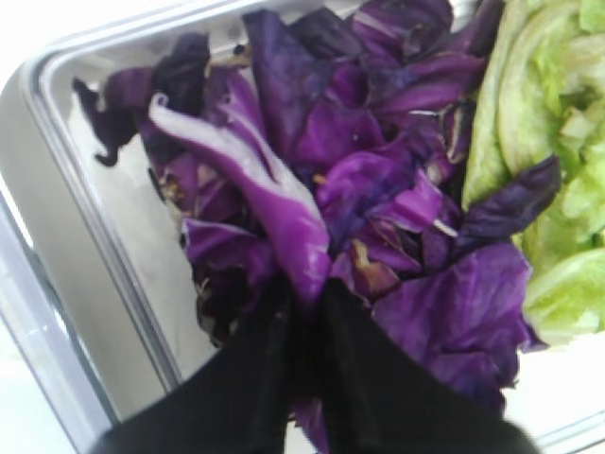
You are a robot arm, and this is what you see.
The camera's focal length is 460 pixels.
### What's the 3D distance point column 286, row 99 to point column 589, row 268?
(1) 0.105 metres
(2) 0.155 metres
1

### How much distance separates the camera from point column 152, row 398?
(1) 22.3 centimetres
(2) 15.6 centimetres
2

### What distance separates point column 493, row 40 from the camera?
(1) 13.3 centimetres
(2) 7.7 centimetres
1

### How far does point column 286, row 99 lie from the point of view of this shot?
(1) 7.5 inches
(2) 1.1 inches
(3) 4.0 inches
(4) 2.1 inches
3

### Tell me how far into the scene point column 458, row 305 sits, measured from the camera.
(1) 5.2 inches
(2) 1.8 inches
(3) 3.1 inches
1

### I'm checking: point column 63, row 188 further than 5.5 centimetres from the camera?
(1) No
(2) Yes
2

